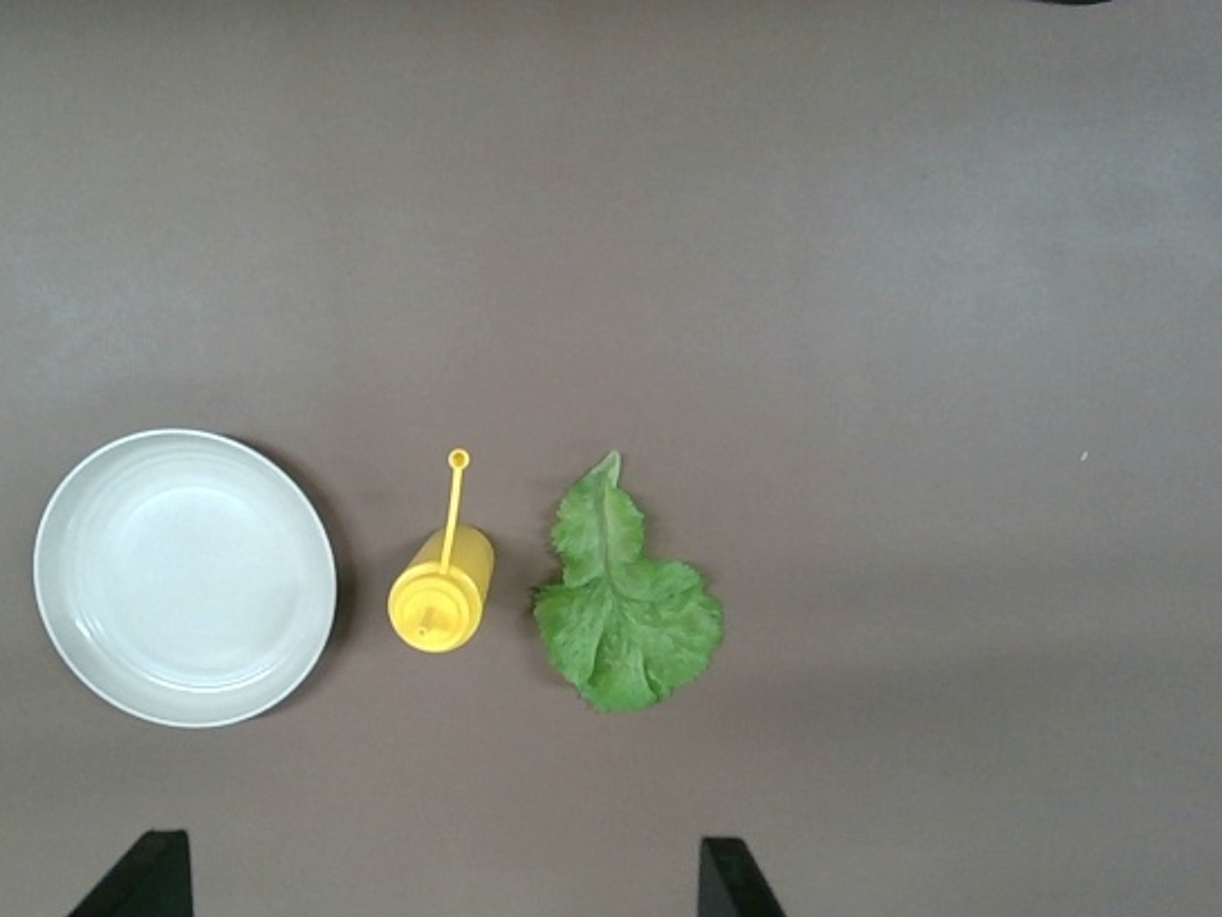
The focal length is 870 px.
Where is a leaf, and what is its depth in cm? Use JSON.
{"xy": [631, 622], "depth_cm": 57.4}
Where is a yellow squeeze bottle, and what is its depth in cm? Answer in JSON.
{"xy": [438, 595], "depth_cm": 43.0}
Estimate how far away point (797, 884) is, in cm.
61.5
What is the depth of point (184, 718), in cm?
58.0
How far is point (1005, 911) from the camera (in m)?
0.614
